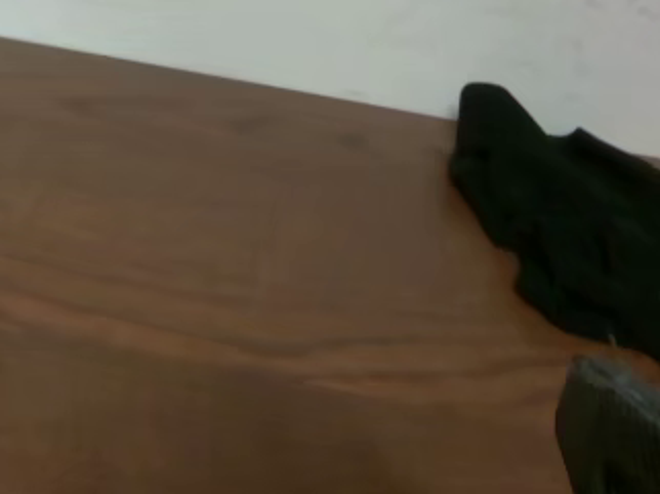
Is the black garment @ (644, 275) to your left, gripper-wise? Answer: no
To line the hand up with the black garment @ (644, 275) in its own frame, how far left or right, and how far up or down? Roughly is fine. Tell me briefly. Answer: Move 25 centimetres right and 16 centimetres down.
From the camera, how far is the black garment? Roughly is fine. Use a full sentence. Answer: Looking through the camera, the black garment is about 40 centimetres away.
